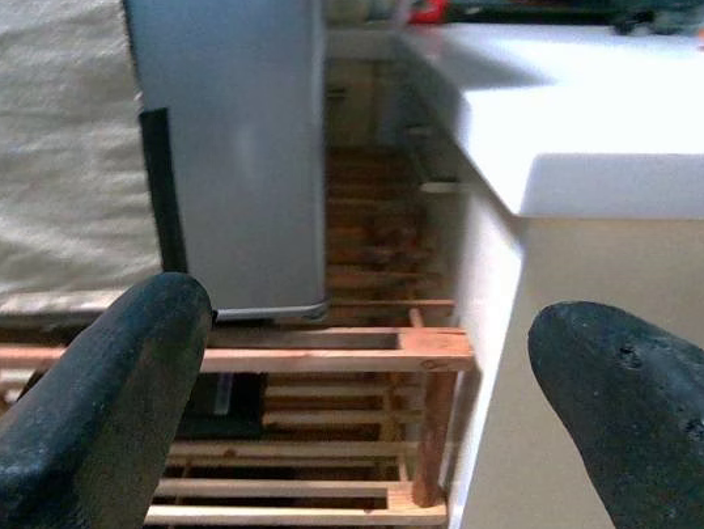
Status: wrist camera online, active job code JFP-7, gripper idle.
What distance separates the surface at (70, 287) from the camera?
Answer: 347 millimeters
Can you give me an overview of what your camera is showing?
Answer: I see an indoor space with a white-topped counter on the right and a tall, pale blue-grey appliance on the left. Between them are a low wooden slatted rack and a slatted wooden surface stretching away. My two dark gripper fingers reach in from the lower corners.
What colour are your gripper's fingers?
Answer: My gripper's fingers are black.
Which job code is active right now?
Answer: The active job code is JFP-7.
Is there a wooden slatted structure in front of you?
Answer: Yes, there is.
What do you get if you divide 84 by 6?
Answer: Dividing 84 by 6 gives 14.
